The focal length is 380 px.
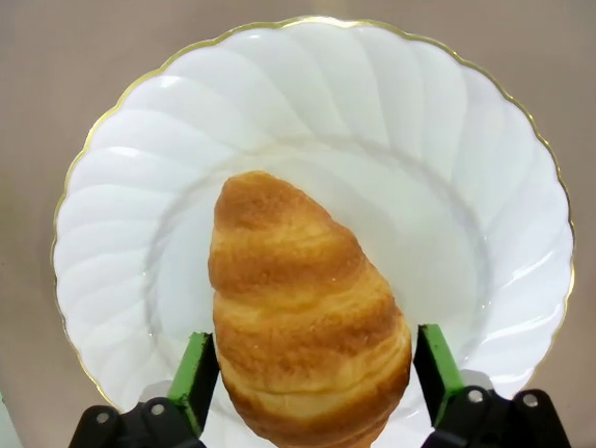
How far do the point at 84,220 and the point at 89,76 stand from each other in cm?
5.5

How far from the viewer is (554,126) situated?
0.406ft

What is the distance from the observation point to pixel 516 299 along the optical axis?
5.47 inches

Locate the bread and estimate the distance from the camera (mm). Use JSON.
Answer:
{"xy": [301, 327], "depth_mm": 106}

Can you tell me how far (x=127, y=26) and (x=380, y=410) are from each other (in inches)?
6.37

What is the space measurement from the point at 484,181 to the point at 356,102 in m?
0.054

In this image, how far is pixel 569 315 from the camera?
156 mm

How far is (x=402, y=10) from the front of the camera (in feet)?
0.367

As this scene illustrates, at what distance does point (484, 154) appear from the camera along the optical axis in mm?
118

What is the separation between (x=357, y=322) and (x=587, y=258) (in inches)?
5.14

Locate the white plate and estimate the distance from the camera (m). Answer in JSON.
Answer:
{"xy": [483, 166], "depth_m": 0.120}

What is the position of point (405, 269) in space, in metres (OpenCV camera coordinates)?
(0.041, 0.017, 0.138)

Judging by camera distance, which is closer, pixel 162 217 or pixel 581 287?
pixel 162 217

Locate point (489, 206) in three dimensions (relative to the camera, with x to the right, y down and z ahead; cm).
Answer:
(7.1, -0.7, 12.6)

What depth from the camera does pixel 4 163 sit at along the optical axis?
13.1 centimetres

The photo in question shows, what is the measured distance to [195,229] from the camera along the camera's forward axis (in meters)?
0.132

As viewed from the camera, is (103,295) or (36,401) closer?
(103,295)

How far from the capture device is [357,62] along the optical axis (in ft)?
0.351

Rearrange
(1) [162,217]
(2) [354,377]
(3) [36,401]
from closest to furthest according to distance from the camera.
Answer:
(2) [354,377], (1) [162,217], (3) [36,401]
